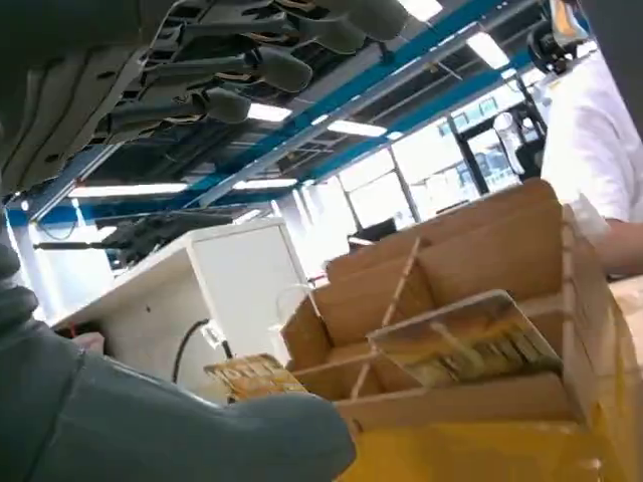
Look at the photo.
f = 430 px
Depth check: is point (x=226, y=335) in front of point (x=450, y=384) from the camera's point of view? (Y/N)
N.
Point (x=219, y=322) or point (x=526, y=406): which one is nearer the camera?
Point (x=526, y=406).
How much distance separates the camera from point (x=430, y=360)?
17.0 cm.
